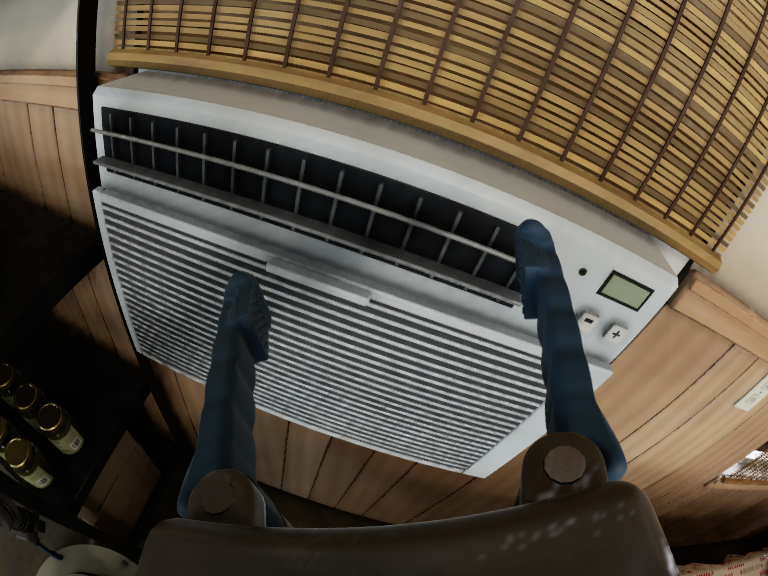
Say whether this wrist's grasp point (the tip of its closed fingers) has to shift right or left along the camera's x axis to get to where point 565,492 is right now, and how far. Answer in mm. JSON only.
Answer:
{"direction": "right", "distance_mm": 34}

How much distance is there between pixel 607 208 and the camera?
0.309m

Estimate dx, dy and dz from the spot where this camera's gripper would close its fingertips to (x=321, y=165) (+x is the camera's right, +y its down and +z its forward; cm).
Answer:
(-5.2, -9.2, 10.7)

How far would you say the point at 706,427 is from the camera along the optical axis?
52.1 cm

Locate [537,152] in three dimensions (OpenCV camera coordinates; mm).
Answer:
(140, -123, 299)

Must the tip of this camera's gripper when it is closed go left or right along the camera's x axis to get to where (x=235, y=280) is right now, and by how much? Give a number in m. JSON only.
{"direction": "left", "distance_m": 0.071}

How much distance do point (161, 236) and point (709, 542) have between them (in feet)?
9.145

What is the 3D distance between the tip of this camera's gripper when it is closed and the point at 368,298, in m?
0.149

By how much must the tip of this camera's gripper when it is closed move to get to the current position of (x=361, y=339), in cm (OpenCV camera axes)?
(-2.5, 6.1, 20.3)

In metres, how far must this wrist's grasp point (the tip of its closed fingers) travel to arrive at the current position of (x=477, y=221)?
0.141

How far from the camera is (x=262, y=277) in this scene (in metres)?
0.352

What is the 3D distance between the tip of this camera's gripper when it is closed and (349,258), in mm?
167

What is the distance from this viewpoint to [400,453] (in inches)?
20.84

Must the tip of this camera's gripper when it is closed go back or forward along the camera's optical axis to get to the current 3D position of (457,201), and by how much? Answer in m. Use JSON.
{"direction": "forward", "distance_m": 0.105}

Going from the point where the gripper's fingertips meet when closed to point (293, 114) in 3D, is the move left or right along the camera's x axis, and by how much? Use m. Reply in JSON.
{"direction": "left", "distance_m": 0.079}

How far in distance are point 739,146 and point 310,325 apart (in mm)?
509

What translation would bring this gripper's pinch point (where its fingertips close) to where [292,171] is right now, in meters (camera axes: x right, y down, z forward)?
(-0.078, -0.090, 0.115)

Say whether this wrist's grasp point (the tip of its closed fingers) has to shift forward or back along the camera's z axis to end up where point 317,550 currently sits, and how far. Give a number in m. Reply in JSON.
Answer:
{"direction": "back", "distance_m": 0.128}

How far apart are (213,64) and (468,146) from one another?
266mm

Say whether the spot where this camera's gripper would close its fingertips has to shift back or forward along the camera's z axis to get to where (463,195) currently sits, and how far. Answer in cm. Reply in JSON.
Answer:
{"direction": "forward", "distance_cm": 10.1}
